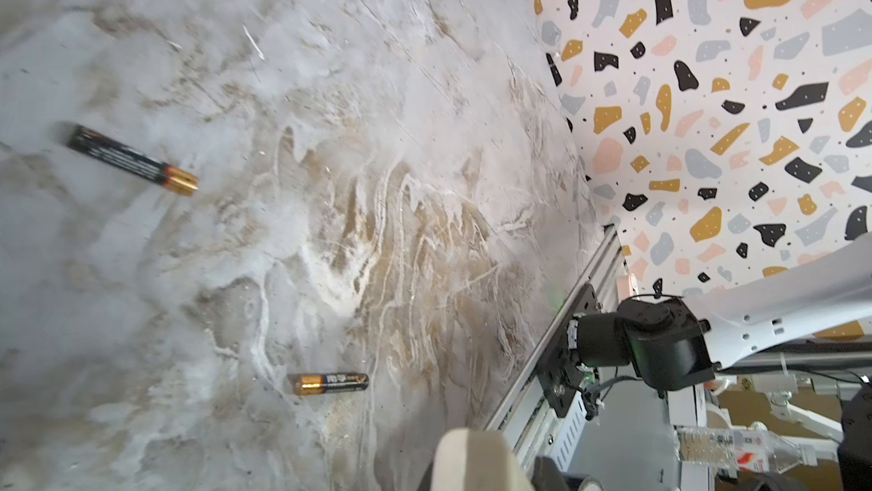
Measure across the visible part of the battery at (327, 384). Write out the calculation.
Physical size ≈ 4.5 cm
Edges: (291, 385), (368, 383)
Size in pixels = √((368 - 291)² + (385 - 383)²) = 77 px
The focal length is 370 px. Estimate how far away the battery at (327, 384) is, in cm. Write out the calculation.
Depth = focal length × physical size / size in pixels = 370 × 4.5 / 77 = 21.6 cm
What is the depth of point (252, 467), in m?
0.18
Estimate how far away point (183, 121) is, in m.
0.19
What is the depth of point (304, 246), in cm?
22.6
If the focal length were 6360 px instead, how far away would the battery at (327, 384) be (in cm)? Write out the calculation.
Depth = focal length × physical size / size in pixels = 6360 × 4.5 / 77 = 371.7 cm
